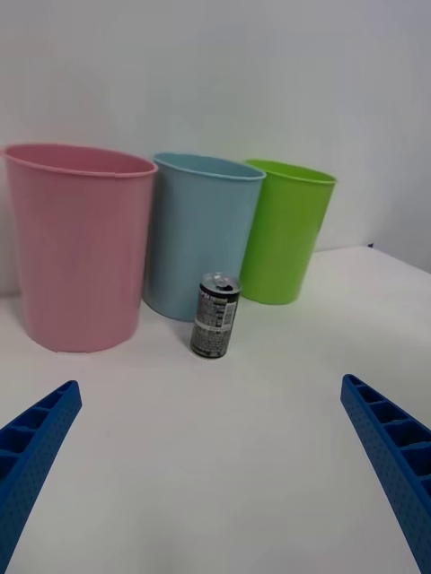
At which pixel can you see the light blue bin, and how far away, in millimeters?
(199, 235), 475 millimeters

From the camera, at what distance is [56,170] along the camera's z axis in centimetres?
32.9

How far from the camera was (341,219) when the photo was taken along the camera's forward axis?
2.938ft

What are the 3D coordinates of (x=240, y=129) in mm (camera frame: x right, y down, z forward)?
(45, -277, 609)

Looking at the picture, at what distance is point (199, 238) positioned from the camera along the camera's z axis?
477mm

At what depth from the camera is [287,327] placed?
0.57m

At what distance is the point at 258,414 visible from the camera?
38.2 centimetres

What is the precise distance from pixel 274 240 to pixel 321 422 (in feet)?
0.96

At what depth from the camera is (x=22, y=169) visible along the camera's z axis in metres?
0.34

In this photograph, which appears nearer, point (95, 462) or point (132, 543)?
point (132, 543)

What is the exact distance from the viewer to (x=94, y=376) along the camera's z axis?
40.4 centimetres

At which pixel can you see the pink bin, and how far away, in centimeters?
(77, 245), 37.0 centimeters

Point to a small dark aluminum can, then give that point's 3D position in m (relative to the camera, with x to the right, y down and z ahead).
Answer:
(214, 317), at (0.000, 0.035, 0.436)

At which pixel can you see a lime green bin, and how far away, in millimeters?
(285,230), 564 millimeters

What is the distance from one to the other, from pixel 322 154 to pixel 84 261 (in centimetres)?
58.3

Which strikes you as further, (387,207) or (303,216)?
(387,207)

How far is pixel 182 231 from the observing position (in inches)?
18.73

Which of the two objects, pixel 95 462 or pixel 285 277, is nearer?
pixel 95 462

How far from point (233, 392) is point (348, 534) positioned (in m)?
0.17

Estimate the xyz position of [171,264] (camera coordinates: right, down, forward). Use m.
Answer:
(-0.061, -0.035, 0.503)

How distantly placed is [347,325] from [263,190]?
27.0 cm
